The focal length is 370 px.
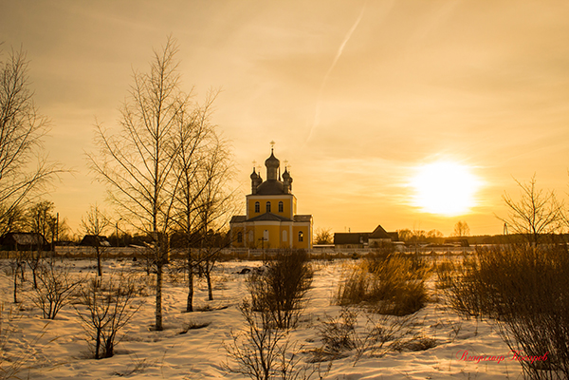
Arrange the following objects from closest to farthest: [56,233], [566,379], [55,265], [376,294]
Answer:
[566,379]
[376,294]
[55,265]
[56,233]

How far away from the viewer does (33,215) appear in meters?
14.4

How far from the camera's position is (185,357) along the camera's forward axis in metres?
6.10

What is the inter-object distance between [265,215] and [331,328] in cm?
4154

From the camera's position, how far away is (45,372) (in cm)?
539

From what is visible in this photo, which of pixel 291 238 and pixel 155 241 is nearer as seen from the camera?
pixel 155 241

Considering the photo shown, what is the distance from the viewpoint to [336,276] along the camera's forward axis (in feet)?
59.9

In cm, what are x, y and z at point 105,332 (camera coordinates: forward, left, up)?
(797, 380, -303)

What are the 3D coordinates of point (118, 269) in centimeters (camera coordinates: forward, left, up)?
(2188, 971, -462)

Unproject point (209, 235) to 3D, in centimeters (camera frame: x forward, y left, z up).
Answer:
(1246, 251, -150)

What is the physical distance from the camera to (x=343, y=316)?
8125 mm

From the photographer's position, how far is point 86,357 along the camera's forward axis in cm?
639

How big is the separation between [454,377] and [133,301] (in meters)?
9.89

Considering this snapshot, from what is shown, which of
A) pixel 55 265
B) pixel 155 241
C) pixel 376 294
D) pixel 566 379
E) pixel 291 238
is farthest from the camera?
pixel 291 238

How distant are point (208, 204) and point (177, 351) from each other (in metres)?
4.75

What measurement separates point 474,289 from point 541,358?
15.2ft

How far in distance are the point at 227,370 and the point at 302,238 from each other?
45.5 meters

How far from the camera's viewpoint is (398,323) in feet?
23.9

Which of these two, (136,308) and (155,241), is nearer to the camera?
(155,241)

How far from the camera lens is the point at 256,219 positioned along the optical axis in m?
47.4

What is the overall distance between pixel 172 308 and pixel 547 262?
367 inches

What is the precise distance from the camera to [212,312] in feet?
34.0

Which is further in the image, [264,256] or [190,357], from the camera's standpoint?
[264,256]
